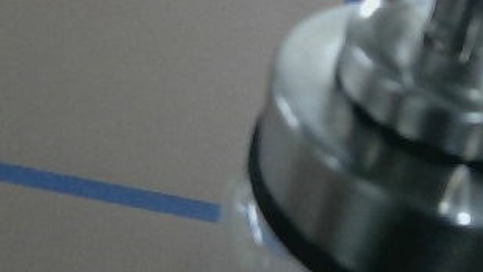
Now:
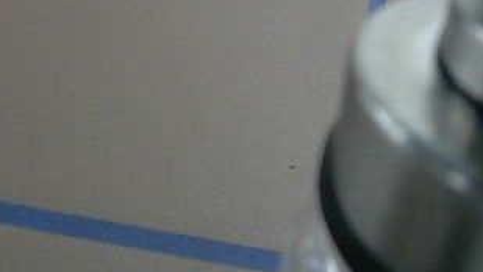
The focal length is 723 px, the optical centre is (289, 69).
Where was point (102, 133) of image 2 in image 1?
[92, 106]
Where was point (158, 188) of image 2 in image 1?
[140, 154]
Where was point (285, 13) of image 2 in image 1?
[266, 1]
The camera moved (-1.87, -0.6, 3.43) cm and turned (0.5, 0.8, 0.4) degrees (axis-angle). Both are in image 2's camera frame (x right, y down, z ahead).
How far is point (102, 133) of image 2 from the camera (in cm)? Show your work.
In image 1: (92, 106)
Lens distortion: small
Without the rotation = (92, 106) rotated by (-0.5, -0.8, -0.4) degrees = (81, 114)
Parallax in x = 81 - 102 = -21 px
Pixels from centre = 81 - 289 = -208 px
Depth = (focal length * move right - pixels from centre * move ahead) / parallax = (723 * (-1.87) - (-208) * 3.43) / (-21) = (-1352.01 - (-713.44)) / (-21) = -638.57 / (-21) = 30.4 cm
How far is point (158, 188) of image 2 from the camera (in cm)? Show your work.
In image 1: (140, 154)
Lens distortion: small
Without the rotation = (140, 154) rotated by (-0.5, -0.8, -0.4) degrees = (130, 162)
Parallax in x = 130 - 158 = -28 px
Pixels from centre = 130 - 289 = -159 px
Depth = (focal length * move right - pixels from centre * move ahead) / parallax = (723 * (-1.87) - (-159) * 3.43) / (-28) = (-1352.01 - (-545.37)) / (-28) = -806.64 / (-28) = 28.8 cm
